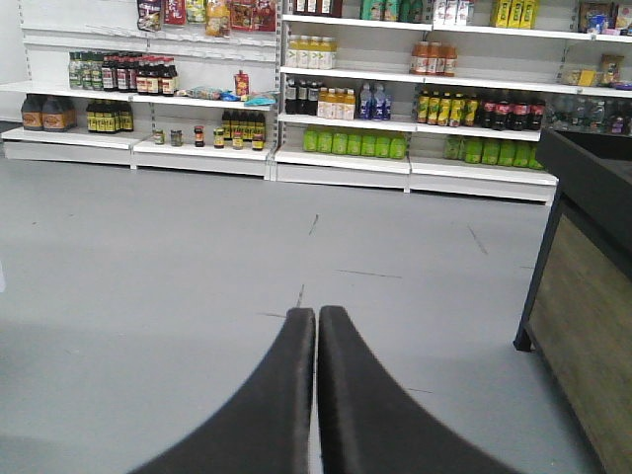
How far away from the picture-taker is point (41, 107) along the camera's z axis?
3.40m

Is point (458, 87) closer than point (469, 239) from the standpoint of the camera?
No

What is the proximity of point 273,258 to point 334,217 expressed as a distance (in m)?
0.61

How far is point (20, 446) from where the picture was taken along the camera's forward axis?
120.6cm

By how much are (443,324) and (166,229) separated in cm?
141.0

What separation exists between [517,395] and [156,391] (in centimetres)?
107.0

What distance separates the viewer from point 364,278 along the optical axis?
6.857 feet

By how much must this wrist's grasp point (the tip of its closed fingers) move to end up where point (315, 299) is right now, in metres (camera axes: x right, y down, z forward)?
(0.007, 0.276, 1.796)

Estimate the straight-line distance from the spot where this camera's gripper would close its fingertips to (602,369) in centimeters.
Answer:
128.2

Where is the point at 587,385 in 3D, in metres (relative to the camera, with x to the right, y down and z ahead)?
(0.677, 0.406, 1.221)

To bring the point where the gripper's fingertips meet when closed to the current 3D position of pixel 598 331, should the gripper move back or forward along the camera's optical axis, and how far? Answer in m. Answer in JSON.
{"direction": "forward", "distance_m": 1.078}

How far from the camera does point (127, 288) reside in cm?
190.7

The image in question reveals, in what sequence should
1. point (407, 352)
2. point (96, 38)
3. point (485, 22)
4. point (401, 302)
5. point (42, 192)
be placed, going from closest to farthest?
point (407, 352), point (401, 302), point (42, 192), point (485, 22), point (96, 38)

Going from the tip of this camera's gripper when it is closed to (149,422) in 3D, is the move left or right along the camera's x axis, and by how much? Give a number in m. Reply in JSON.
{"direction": "left", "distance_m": 0.433}

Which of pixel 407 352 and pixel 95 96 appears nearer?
pixel 407 352

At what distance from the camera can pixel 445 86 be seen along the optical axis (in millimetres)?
3257

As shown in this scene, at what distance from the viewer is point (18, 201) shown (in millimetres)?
2648

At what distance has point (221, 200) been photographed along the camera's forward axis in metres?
2.85

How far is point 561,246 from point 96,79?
9.901 feet

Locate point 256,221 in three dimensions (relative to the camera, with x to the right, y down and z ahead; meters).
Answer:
(-0.307, -0.002, 2.602)

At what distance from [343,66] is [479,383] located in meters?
2.41

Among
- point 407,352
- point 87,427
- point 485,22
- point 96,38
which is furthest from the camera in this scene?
point 96,38

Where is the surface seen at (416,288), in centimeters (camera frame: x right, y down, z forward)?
(42.8, 28.0, 204.5)

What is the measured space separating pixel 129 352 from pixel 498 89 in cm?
276.3

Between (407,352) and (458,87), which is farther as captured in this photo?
(458,87)

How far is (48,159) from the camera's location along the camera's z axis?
3.35 meters

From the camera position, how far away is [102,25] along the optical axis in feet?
11.01
